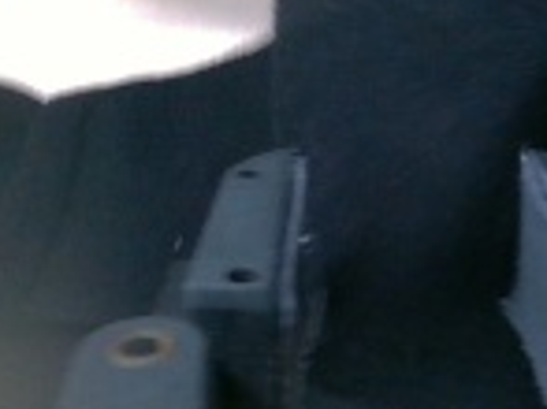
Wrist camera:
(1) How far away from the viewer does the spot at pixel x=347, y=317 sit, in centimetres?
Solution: 13.0
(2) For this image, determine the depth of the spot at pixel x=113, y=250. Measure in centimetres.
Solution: 21.2
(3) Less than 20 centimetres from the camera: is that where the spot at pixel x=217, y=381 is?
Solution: yes
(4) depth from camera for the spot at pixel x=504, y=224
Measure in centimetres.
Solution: 10.9
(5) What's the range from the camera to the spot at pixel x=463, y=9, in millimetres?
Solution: 124
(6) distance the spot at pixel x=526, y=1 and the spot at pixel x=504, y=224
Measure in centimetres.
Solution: 3.4
